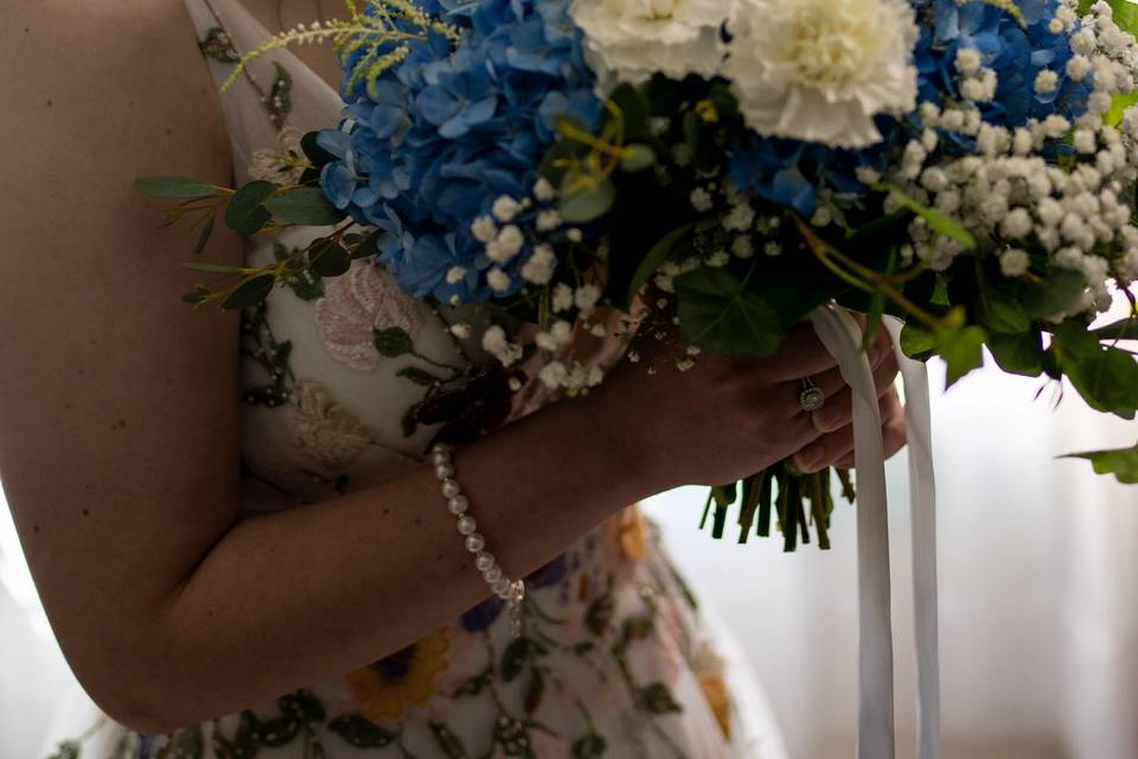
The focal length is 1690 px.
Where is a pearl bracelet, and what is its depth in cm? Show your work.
Pixel: (475, 537)
Opposite edges: (433, 450), (520, 635)
Size in the image = √((520 - 433)² + (635 - 450)²) = 204 px
Actual size ≈ 7.8 cm
Depth = focal length × actual size / size in the image = 1690 × 7.8 / 204 = 64.6 cm
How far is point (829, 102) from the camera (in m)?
0.507
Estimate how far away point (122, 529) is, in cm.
60.9
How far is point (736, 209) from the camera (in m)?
0.533
